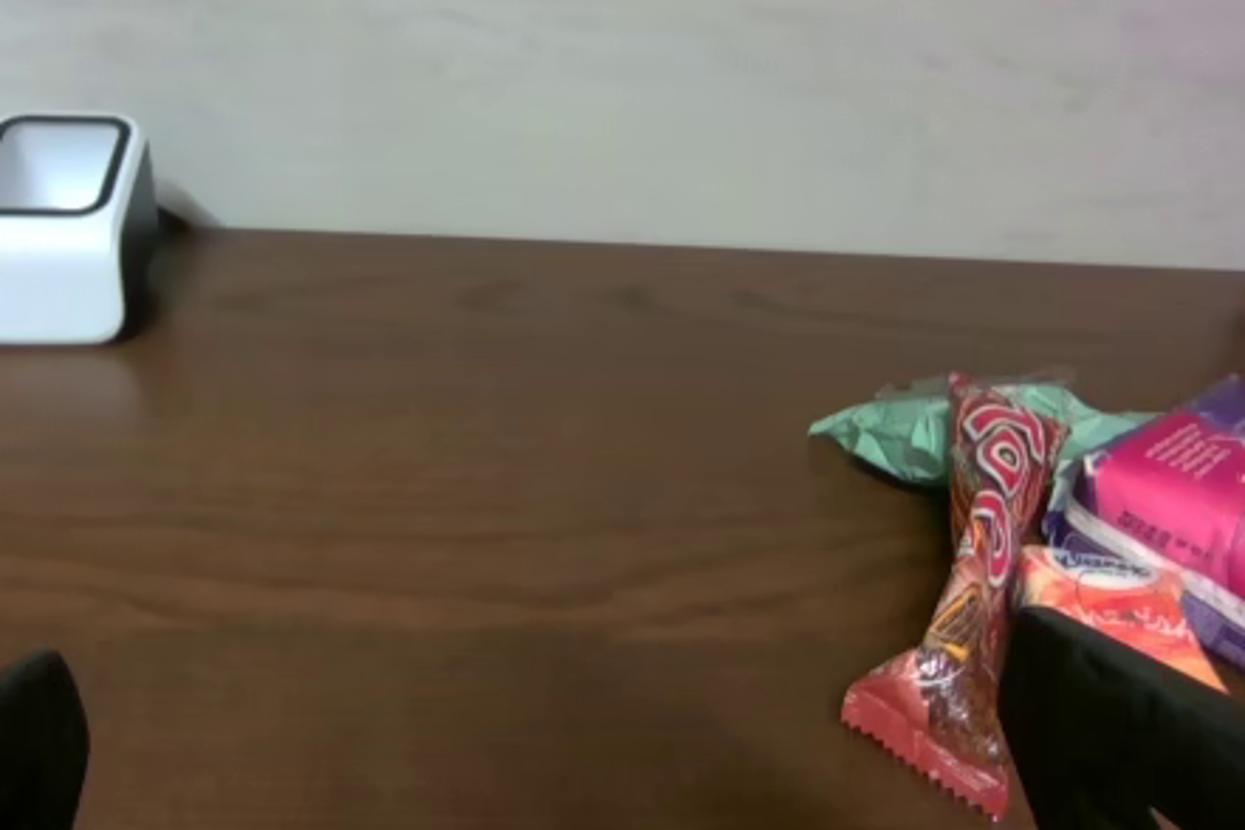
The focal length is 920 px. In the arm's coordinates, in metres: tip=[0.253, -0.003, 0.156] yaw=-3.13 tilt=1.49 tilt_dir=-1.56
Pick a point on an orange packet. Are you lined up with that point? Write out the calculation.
Orange packet: pixel (1130, 614)
Where the gripper would land if lowered straight down: below the image
Error right in the image ≈ 0.213 m
Error up in the image ≈ 0.162 m
Image right, in the arm's axes = (cos(yaw), sin(yaw)) = (cos(-3.13), sin(-3.13)) = (-1.000, -0.012)
Image up, in the arm's axes = (-sin(yaw), cos(yaw)) = (0.012, -1.000)
Move = error right × image right + error up × image up = 0.213 × (-1.000, -0.012) + 0.162 × (0.012, -1.000) = (-0.211, -0.165) m
New position = tip + move = (0.253, -0.003) + (-0.211, -0.165) = (0.042, -0.168) m
Distance to move = √((-0.211)² + (-0.165)²) = 0.268 m
Lined up (within 0.02 m)? 0.268 ≥ 0.02, so no
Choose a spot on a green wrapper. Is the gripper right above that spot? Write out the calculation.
Green wrapper: pixel (904, 424)
Where the gripper would land if lowered straight down: below the image
Error right in the image ≈ 0.172 m
Error up in the image ≈ 0.266 m
Image right, in the arm's axes = (cos(yaw), sin(yaw)) = (cos(-3.13), sin(-3.13)) = (-1.000, -0.012)
Image up, in the arm's axes = (-sin(yaw), cos(yaw)) = (0.012, -1.000)
Move = error right × image right + error up × image up = 0.172 × (-1.000, -0.012) + 0.266 × (0.012, -1.000) = (-0.169, -0.268) m
New position = tip + move = (0.253, -0.003) + (-0.169, -0.268) = (0.084, -0.271) m
Distance to move = √((-0.169)² + (-0.268)²) = 0.317 m
Lined up (within 0.02 m)? 0.317 ≥ 0.02, so no
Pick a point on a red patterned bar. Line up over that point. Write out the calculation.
Red patterned bar: pixel (972, 591)
Where the gripper would land if lowered straight down: below the image
Error right in the image ≈ 0.162 m
Error up in the image ≈ 0.168 m
Image right, in the arm's axes = (cos(yaw), sin(yaw)) = (cos(-3.13), sin(-3.13)) = (-1.000, -0.012)
Image up, in the arm's axes = (-sin(yaw), cos(yaw)) = (0.012, -1.000)
Move = error right × image right + error up × image up = 0.162 × (-1.000, -0.012) + 0.168 × (0.012, -1.000) = (-0.160, -0.170) m
New position = tip + move = (0.253, -0.003) + (-0.160, -0.170) = (0.093, -0.173) m
Distance to move = √((-0.160)² + (-0.170)²) = 0.233 m
Already lined up (within 0.02 m)? 0.233 ≥ 0.02, so no
